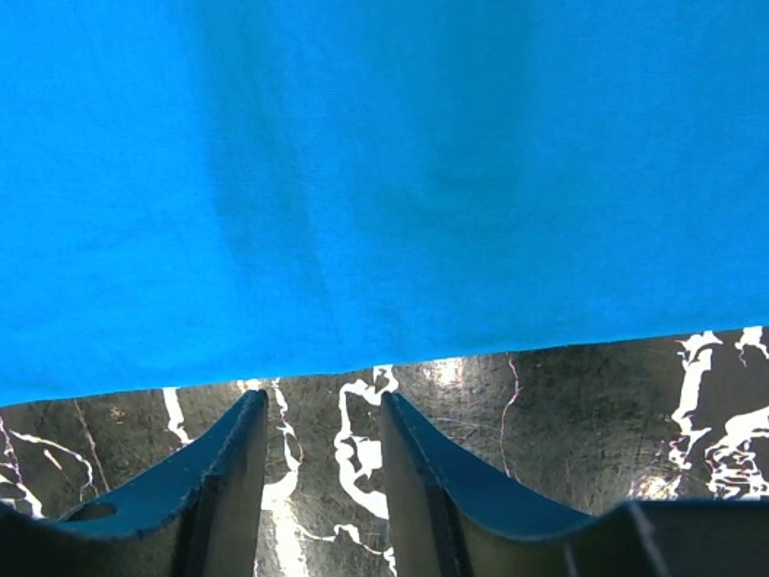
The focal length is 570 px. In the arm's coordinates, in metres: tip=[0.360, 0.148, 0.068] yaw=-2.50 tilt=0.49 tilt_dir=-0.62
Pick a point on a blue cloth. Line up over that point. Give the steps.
Blue cloth: at (133, 180)
Spot straight below the gripper: (348, 324)
Error right in the image ≈ -0.069 m
Error up in the image ≈ 0.049 m
Image right, in the arm's axes = (cos(yaw), sin(yaw)) = (cos(-2.50), sin(-2.50)) = (-0.801, -0.598)
Image up, in the arm's axes = (-sin(yaw), cos(yaw)) = (0.598, -0.801)
Move = error right · image right + error up · image up = -0.069 · (-0.801, -0.598) + 0.049 · (0.598, -0.801) = (0.085, 0.002) m
New position = tip + move = (0.360, 0.148) + (0.085, 0.002) = (0.445, 0.150) m
Distance to move = √(0.085² + 0.002²) = 0.085 m
Lined up to begin with (within 0.02 m)? 0.085 ≥ 0.02, so no
